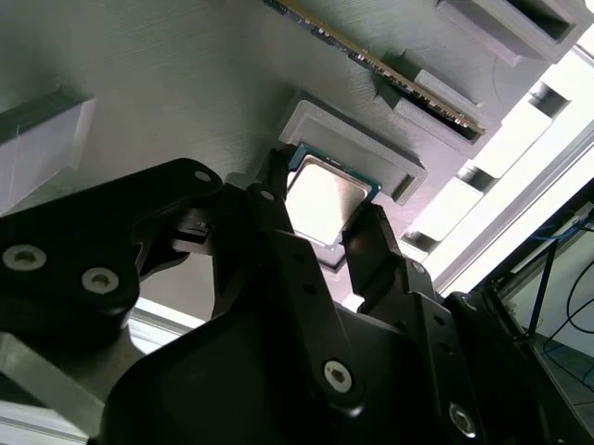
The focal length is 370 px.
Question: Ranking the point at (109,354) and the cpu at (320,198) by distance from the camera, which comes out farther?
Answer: cpu at (320,198)

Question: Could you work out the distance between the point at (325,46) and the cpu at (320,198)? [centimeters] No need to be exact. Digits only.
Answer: 6

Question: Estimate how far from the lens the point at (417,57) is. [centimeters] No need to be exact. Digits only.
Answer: 13

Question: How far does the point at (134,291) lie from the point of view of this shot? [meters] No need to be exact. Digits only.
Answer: 0.07

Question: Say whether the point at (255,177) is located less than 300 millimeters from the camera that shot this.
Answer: yes

